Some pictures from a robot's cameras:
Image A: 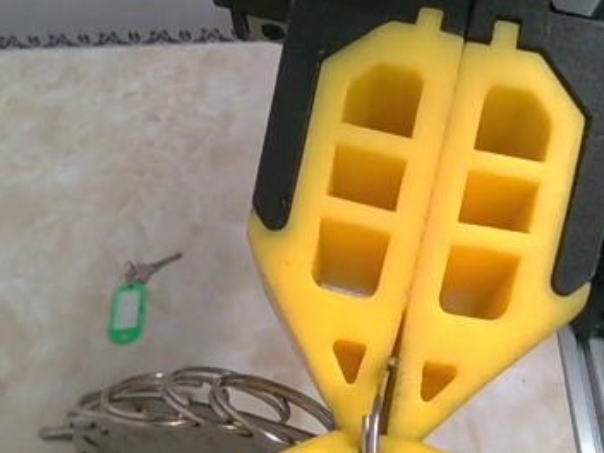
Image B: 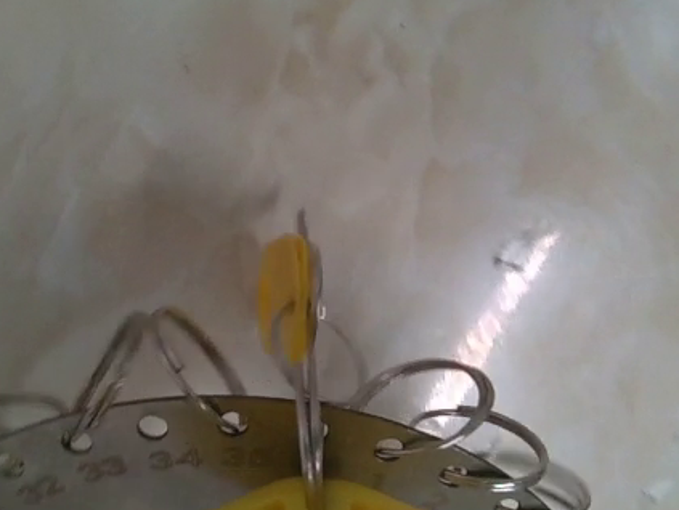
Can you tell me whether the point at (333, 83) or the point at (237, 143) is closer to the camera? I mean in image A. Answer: The point at (333, 83).
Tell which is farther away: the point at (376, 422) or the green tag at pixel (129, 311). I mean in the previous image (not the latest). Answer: The green tag at pixel (129, 311).
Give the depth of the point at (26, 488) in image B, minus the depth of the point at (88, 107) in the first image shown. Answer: -55.2 cm.
